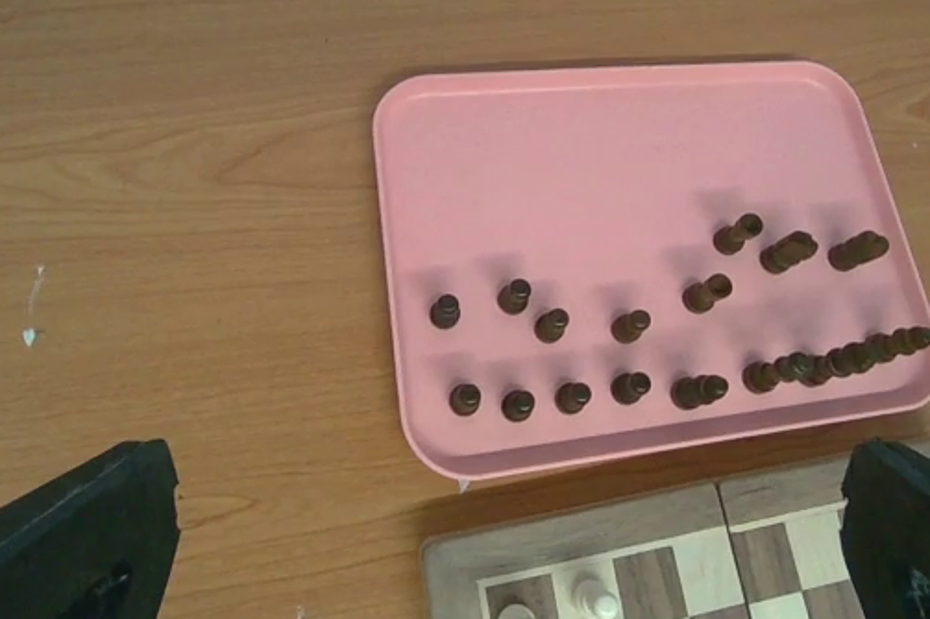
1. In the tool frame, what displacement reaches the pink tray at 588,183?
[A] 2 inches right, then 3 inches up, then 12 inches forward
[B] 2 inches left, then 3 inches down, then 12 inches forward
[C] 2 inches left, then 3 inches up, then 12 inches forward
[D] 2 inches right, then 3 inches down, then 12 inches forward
D
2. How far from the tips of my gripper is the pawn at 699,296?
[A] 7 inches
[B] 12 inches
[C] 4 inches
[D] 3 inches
B
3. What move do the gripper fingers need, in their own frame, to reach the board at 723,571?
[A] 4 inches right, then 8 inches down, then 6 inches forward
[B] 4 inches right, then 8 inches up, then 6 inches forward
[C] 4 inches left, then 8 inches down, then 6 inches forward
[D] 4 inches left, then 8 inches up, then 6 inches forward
A
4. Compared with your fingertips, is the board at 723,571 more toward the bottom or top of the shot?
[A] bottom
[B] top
A
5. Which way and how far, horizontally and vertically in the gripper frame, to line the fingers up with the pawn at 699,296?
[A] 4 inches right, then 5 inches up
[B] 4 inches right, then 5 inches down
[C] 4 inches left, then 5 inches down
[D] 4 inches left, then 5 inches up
B
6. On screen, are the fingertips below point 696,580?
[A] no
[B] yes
A
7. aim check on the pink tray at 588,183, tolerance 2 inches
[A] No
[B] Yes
A
